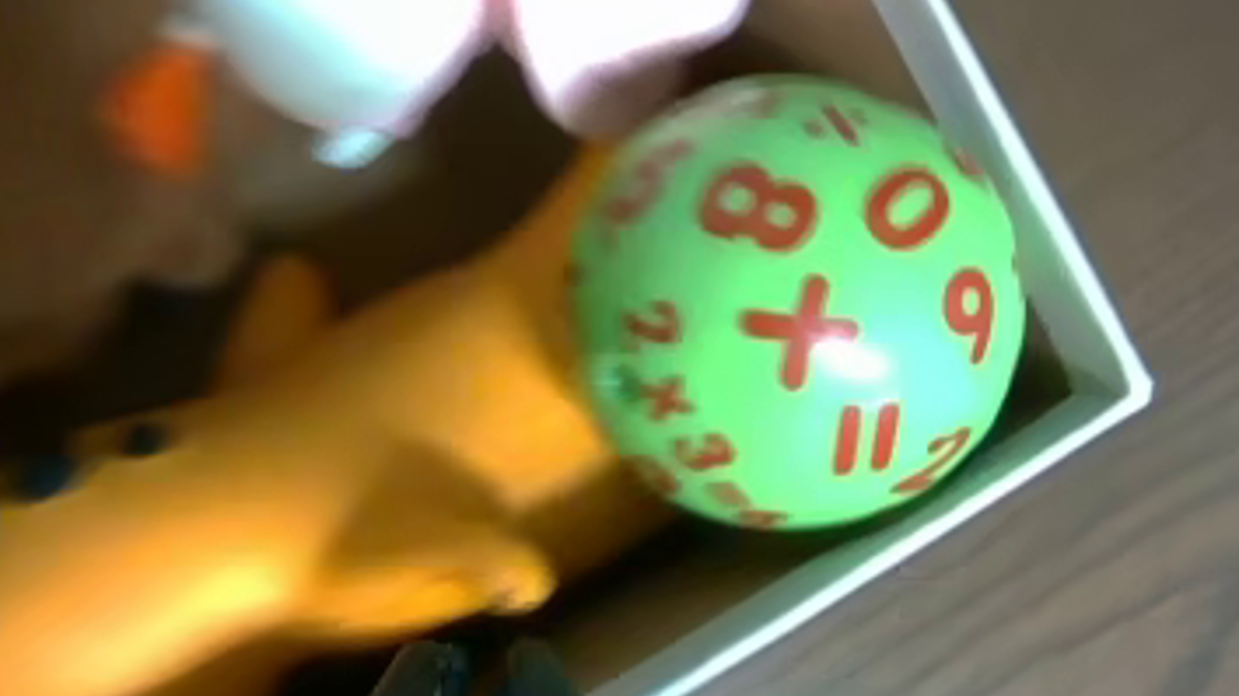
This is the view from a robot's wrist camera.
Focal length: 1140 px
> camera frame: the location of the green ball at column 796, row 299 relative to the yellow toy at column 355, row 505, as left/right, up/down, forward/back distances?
0.056 m right, then 0.030 m up, then 0.029 m back
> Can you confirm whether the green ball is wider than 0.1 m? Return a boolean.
False
